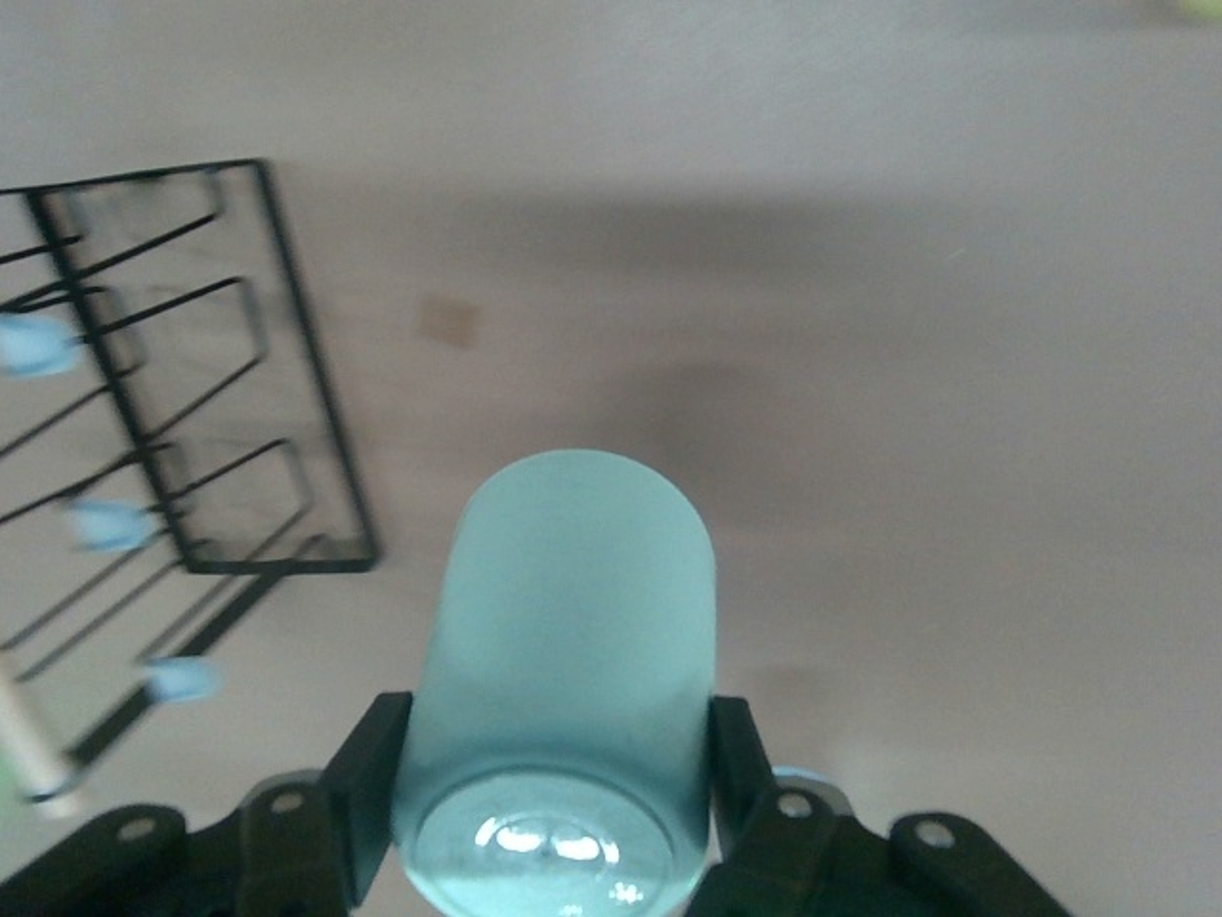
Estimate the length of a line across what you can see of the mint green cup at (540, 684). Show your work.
Actual size: about 5.6 cm
Endpoints: (423, 679), (711, 692)
Size in the image = sqrt((711 - 423)^2 + (692 - 679)^2) = 288 px
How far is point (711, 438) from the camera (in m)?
0.375
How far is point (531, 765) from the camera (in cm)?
11.8
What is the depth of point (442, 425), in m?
0.395
